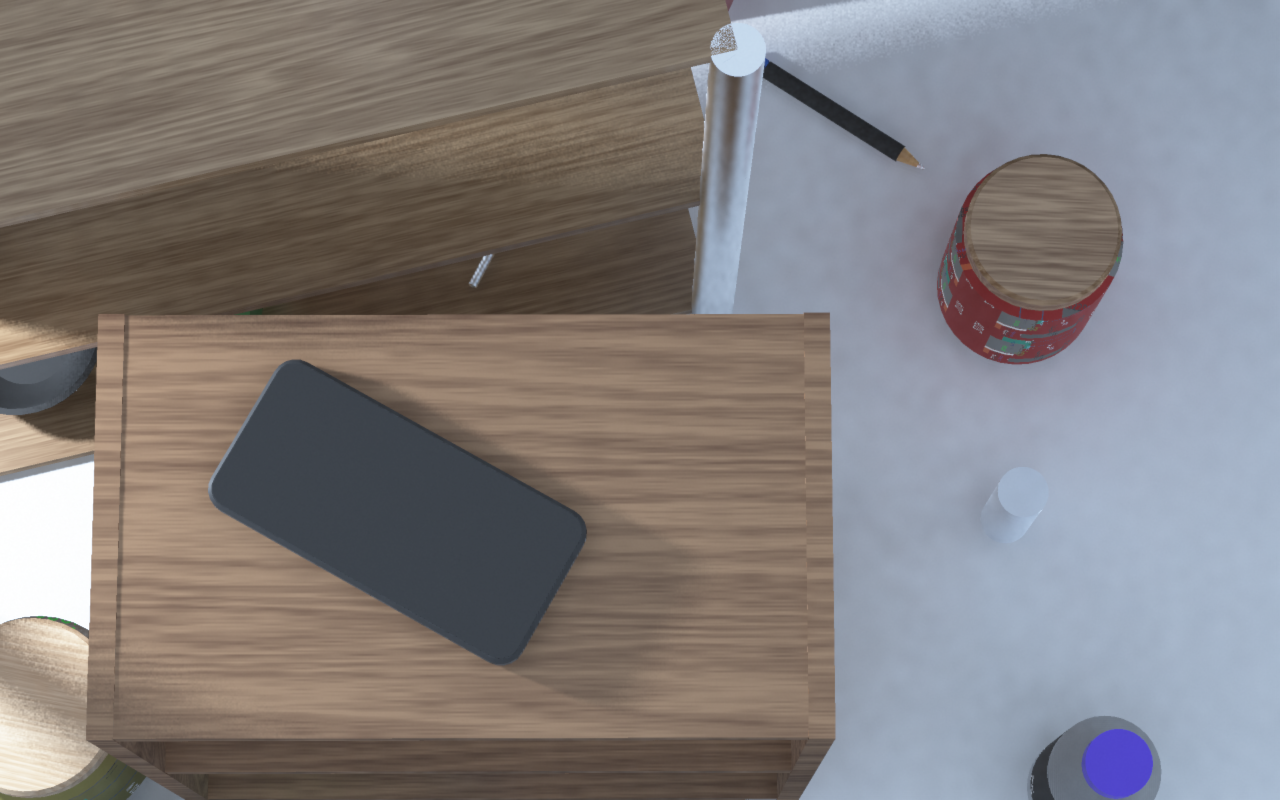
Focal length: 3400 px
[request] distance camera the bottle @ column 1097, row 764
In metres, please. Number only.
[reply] 1.51
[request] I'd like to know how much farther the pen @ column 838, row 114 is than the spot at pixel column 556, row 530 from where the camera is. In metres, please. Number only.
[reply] 0.36
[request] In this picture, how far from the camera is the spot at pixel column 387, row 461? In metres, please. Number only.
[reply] 1.35
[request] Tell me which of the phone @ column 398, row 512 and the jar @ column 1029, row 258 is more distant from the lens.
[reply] jar
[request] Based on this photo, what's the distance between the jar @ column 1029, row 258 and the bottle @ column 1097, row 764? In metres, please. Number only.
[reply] 0.24
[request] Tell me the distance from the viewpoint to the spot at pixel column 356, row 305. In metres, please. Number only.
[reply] 1.68
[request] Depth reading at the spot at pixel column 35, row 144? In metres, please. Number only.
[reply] 1.25
